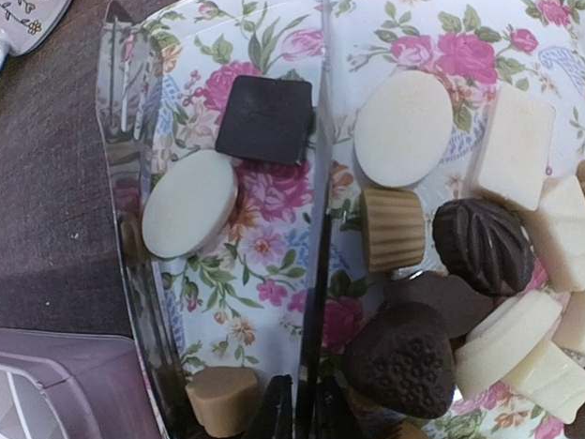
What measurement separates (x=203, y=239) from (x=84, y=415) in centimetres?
7.2

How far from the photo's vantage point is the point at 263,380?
0.103m

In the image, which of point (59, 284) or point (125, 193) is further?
point (59, 284)

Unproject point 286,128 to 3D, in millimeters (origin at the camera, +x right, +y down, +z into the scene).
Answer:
(-2, -26, 91)

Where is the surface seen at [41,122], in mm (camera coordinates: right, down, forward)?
(-162, -62, 154)

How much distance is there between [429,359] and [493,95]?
92mm

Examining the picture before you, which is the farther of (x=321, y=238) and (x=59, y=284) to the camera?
(x=59, y=284)

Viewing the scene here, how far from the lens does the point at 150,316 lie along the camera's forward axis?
0.331 ft

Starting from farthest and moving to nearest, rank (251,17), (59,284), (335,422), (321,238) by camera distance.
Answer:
(59,284) > (251,17) > (321,238) > (335,422)

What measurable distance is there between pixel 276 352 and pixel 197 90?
10.5 cm

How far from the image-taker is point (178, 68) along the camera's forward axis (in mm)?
123

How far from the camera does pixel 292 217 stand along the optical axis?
0.346 ft

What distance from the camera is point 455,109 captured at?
0.315 ft

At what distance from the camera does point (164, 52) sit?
12.4cm

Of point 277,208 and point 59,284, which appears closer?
point 277,208

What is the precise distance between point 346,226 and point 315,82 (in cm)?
5.3

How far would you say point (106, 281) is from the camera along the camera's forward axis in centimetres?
13.0

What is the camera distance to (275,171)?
0.108 m

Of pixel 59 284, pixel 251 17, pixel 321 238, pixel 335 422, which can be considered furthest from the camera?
pixel 59 284

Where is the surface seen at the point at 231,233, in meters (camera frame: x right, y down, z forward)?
(-0.021, 0.005, 0.110)

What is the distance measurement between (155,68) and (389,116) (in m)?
0.101

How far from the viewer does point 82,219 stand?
0.137 m

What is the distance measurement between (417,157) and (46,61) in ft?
0.813
